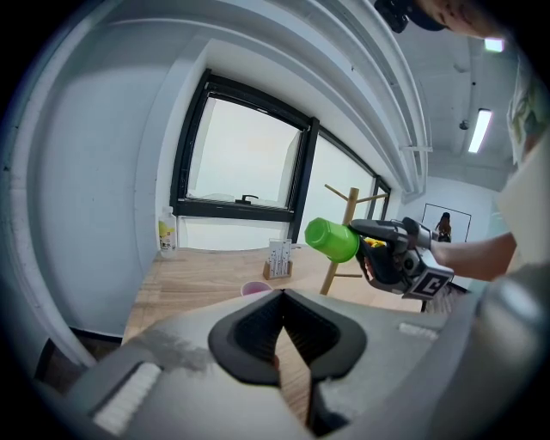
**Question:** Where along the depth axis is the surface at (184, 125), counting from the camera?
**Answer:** Roughly 523 mm.

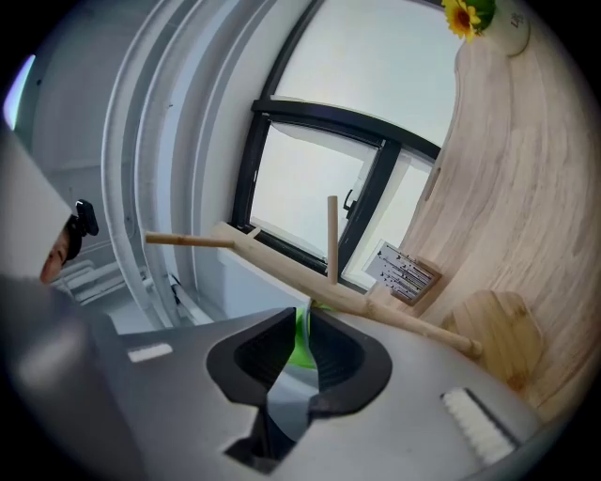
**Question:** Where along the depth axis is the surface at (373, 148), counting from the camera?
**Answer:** Roughly 662 mm.

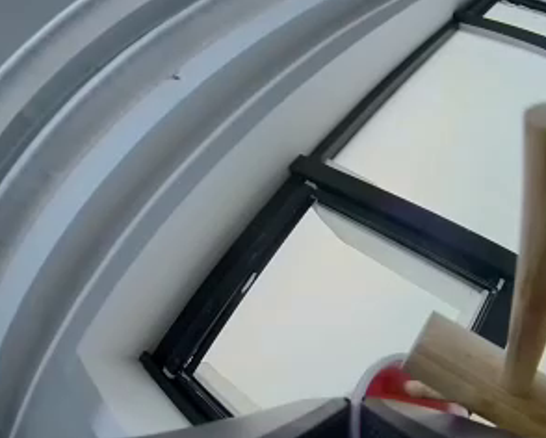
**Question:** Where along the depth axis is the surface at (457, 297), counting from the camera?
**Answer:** Roughly 706 mm.

